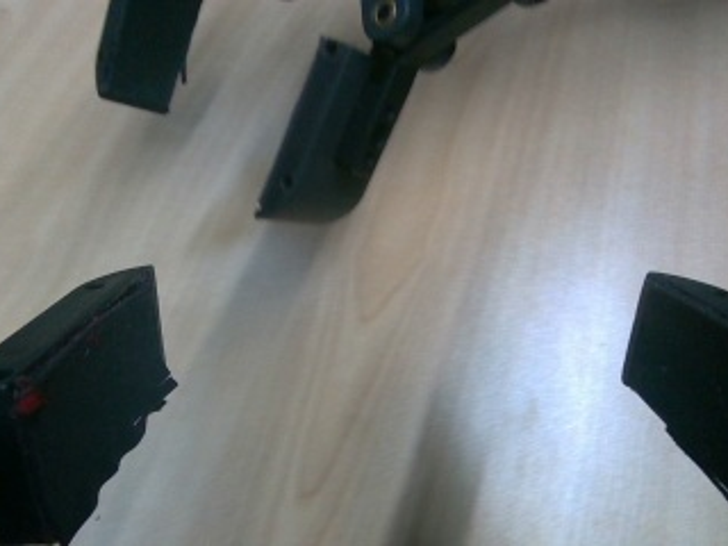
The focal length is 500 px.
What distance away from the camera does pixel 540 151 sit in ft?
0.67

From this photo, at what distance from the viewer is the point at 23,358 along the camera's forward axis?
2.34 inches

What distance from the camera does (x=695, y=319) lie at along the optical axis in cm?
7.9

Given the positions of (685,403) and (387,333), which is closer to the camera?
(685,403)

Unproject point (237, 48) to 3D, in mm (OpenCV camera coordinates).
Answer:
(-59, -105, 228)

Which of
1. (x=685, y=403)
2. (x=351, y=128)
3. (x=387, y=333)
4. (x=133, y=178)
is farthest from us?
(x=133, y=178)

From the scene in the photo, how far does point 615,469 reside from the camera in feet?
0.50

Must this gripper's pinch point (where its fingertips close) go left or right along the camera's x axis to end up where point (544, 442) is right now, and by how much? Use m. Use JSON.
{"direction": "right", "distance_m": 0.051}

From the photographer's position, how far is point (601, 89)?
0.22 meters

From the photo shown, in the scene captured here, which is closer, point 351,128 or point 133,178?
point 351,128

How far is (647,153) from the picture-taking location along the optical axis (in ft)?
0.67

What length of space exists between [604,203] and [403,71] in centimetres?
12.3

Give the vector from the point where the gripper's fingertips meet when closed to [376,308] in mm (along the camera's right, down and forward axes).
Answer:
(-2, 5, 60)

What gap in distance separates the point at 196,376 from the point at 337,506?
0.06 m

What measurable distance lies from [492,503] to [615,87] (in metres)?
0.18

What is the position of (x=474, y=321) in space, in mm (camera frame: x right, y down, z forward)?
(38, 17, 172)

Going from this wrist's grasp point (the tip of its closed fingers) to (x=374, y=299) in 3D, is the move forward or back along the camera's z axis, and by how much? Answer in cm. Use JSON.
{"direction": "forward", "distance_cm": 6.1}

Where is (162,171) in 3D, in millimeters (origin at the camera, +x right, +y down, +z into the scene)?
(-82, -41, 198)

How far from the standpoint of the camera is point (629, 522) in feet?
0.48

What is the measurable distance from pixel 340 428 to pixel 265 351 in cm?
3.6

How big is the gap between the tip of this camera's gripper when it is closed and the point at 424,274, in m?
0.07

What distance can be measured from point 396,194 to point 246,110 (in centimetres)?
7.7

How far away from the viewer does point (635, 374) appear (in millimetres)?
91

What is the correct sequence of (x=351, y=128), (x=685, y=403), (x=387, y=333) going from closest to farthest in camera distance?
1. (x=685, y=403)
2. (x=351, y=128)
3. (x=387, y=333)

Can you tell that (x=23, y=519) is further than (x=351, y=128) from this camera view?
No

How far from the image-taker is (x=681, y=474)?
0.500ft

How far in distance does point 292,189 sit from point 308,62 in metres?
0.14
